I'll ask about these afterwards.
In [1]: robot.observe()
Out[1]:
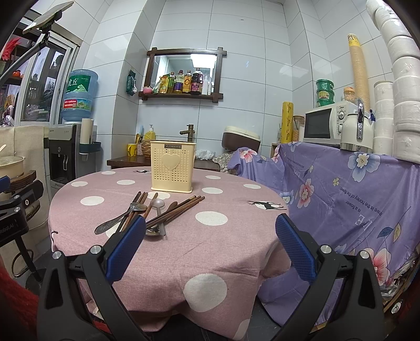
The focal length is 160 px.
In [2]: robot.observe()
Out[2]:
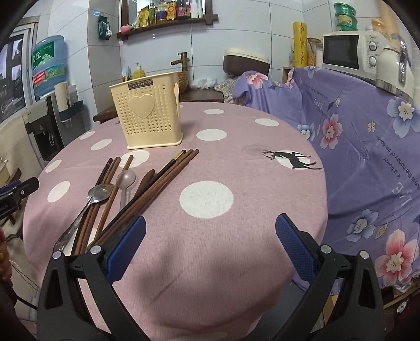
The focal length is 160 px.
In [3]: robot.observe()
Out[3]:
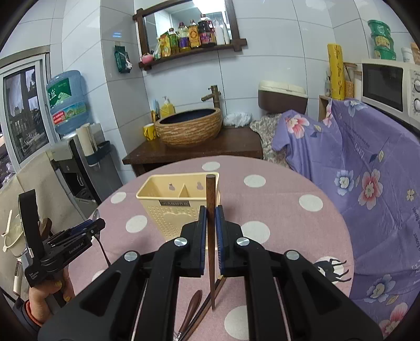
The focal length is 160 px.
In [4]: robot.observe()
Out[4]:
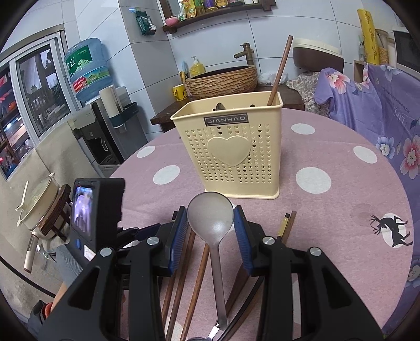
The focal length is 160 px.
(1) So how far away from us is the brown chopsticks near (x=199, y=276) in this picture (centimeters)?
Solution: ~17.6 cm
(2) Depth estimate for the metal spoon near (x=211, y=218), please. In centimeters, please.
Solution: ~11.9 cm
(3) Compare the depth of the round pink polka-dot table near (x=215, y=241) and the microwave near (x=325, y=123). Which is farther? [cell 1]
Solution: The microwave
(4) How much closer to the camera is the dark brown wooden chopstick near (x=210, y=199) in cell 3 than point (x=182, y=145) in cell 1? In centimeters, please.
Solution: 35.5 cm
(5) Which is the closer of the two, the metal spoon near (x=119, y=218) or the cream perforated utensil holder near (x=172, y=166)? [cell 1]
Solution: The metal spoon
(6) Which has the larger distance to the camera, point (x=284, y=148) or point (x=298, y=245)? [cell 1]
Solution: Point (x=284, y=148)
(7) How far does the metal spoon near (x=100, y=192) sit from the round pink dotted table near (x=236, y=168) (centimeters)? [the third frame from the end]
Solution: ~22.7 cm
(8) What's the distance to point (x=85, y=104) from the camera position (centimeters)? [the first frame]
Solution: ~81.3 cm
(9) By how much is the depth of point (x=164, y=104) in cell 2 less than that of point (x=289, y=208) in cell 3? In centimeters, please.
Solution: 8.6 cm
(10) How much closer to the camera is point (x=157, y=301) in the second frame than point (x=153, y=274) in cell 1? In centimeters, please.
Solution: 6.2 cm
